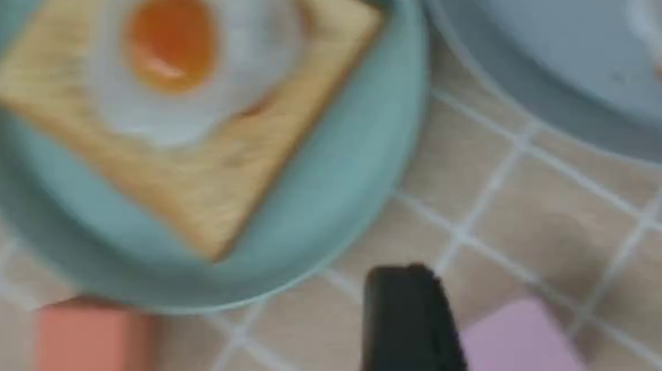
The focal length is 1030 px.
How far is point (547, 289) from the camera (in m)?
0.370
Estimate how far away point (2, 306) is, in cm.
42.5
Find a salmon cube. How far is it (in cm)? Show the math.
Pixel: (94, 356)
Endpoints: (33, 350), (158, 361)
Size in pixels = √((158 - 33)² + (361 - 350)²) = 125 px
Physical size ≈ 4.8 cm
Depth = focal length × physical size / size in pixels = 1030 × 4.8 / 125 = 39.6 cm
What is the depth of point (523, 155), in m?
0.377
